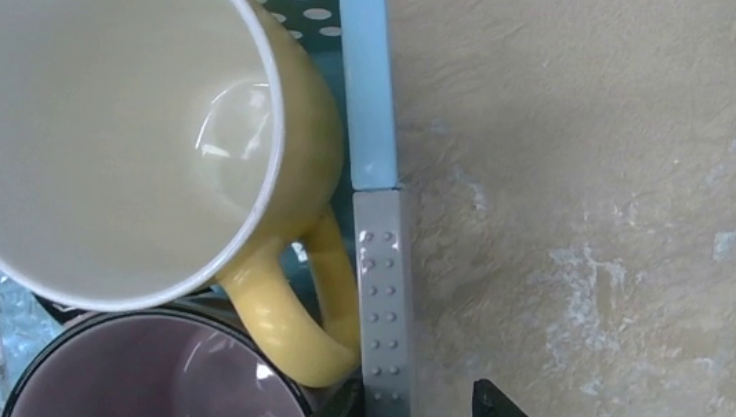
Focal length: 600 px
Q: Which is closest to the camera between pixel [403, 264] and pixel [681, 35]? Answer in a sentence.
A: Of pixel [403, 264] and pixel [681, 35], the camera is closer to pixel [403, 264].
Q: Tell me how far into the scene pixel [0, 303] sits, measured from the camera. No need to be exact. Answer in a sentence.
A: In this image, the depth of pixel [0, 303] is roughly 23 cm.
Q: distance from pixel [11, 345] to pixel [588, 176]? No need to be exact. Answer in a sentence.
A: A straight line from pixel [11, 345] to pixel [588, 176] would be 22 cm long.
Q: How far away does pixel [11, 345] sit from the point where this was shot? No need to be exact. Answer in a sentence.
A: Pixel [11, 345] is at a depth of 23 cm.
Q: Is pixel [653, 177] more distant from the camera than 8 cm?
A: Yes.
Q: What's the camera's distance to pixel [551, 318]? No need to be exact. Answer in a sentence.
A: The z-distance from the camera to pixel [551, 318] is 21 cm.
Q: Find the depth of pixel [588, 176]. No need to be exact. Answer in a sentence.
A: Measured from the camera, pixel [588, 176] is 21 cm away.
